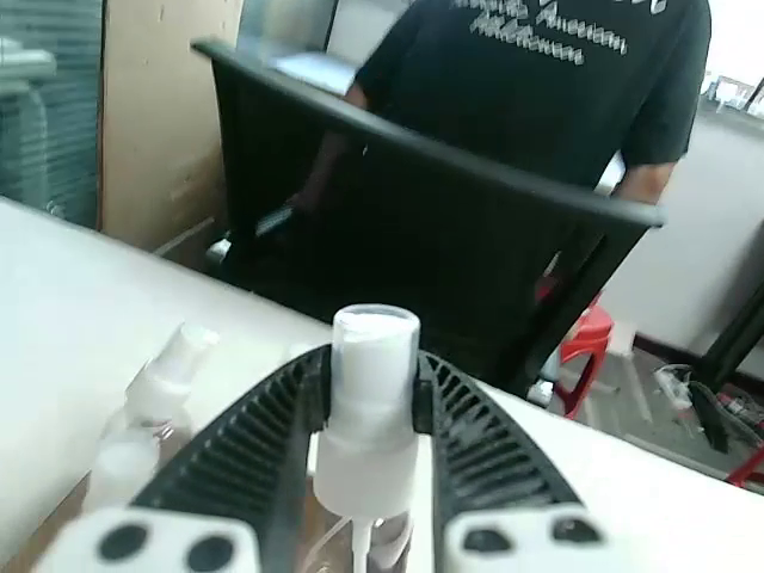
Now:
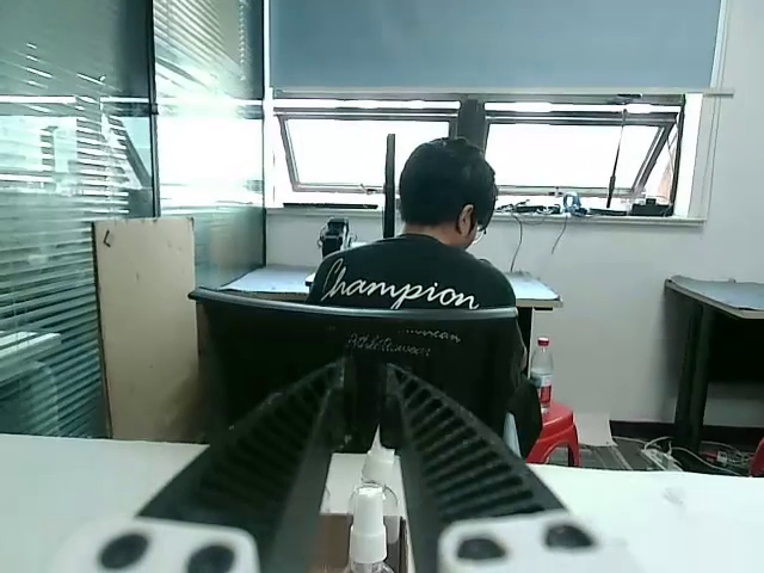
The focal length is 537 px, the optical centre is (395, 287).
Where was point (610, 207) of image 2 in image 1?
[749, 108]
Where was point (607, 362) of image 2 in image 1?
[661, 276]
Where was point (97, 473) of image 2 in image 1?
[31, 255]
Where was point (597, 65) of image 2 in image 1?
out of view
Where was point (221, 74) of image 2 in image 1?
out of view
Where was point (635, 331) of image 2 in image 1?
[708, 253]
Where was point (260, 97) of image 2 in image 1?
out of view
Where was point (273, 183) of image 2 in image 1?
out of view
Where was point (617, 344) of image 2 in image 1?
[682, 261]
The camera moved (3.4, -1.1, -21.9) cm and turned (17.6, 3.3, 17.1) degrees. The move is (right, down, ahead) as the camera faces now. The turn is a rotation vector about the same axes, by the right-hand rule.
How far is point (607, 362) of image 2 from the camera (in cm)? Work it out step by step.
Match in image 1: (661, 276)
Lens distortion: small
Without the rotation = (661, 276) rotated by (-17.6, -3.3, -17.1) degrees = (638, 366)
Disparity in x = 638 - 607 = 31 px
Pixels from centre = 638 - 395 = 243 px
Depth = (focal length × move right - pixels from centre × move ahead) / disparity = (537 × 3.4 - 243 × (-21.9)) / 31 = (1825.8 - (-5321.7)) / 31 = 7147.5 / 31 = 230.6 cm
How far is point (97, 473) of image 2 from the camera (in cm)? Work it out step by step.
Match in image 1: (31, 255)
Lens distortion: small
Without the rotation = (31, 255) rotated by (-17.6, -3.3, -17.1) degrees = (-8, 551)
Disparity in x = -8 - 97 = -105 px
Pixels from centre = -8 - 395 = -403 px
Depth = (focal length × move right - pixels from centre × move ahead) / disparity = (537 × 3.4 - (-403) × (-21.9)) / (-105) = (1825.8 - 8825.7) / (-105) = -6999.9 / (-105) = 66.7 cm
